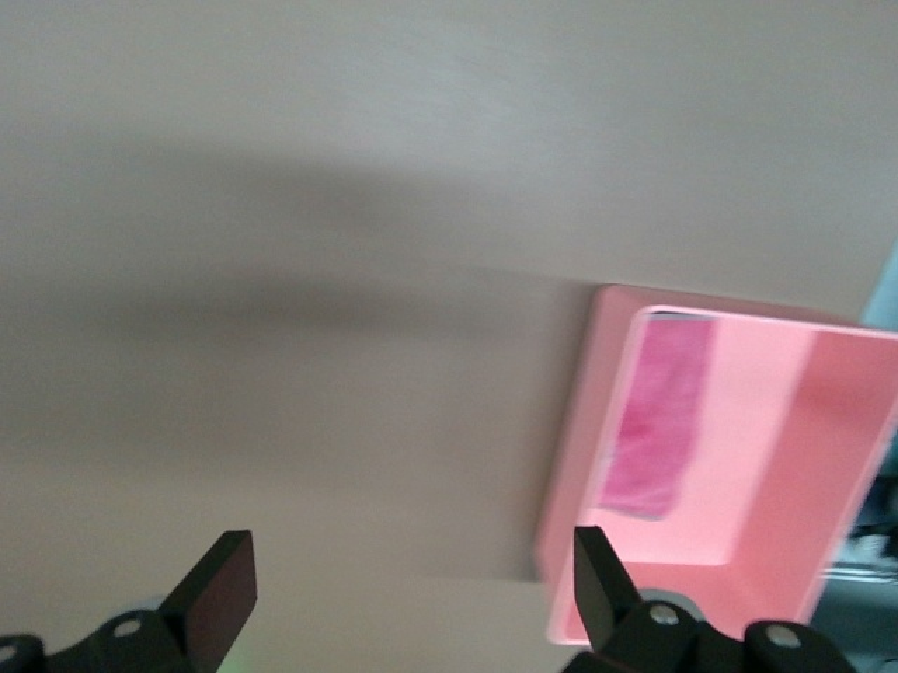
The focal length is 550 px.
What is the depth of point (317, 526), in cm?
53.3
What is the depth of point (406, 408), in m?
0.500
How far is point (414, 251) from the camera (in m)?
0.453
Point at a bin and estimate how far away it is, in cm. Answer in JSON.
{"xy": [582, 421], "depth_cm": 48.6}
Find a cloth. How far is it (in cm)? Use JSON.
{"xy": [657, 421], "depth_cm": 52.6}
